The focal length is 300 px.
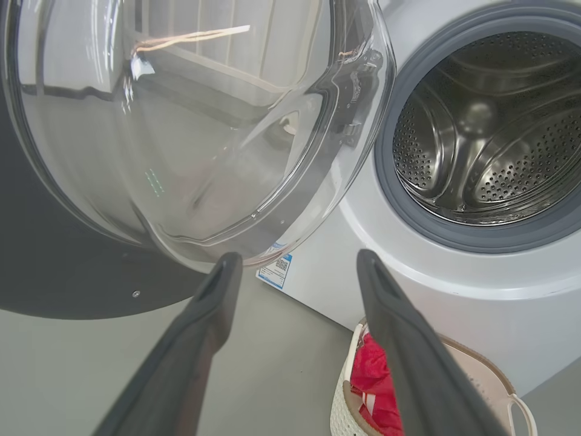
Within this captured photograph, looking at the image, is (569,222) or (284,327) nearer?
(569,222)

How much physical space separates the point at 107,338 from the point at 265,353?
285 mm

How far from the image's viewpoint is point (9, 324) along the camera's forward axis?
0.506 m

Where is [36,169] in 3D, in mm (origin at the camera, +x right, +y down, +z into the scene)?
(-131, -25, 151)

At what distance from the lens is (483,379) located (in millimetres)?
512

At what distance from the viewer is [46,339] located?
505 mm

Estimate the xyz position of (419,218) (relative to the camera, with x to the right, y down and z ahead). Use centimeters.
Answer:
(21.3, 0.1, 48.6)

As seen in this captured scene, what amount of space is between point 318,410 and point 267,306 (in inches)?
9.10

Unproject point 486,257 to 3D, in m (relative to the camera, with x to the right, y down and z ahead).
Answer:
(0.312, 0.062, 0.466)

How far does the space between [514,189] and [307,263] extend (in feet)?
1.648

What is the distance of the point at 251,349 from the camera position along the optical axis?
0.585 m

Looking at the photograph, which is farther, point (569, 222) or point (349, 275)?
point (349, 275)

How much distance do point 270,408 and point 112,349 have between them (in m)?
0.289

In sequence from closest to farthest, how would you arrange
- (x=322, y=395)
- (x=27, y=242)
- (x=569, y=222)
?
(x=27, y=242), (x=569, y=222), (x=322, y=395)

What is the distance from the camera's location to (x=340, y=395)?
45.0 cm

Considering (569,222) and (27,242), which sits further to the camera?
(569,222)

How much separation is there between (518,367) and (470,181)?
401 millimetres

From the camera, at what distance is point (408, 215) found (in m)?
0.490

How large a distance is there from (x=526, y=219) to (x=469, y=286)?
0.462ft

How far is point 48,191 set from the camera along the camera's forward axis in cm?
16.1

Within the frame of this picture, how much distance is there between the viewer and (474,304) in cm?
48.7

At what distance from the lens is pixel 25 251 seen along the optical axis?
0.543 ft

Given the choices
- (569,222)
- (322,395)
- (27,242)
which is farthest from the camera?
(322,395)
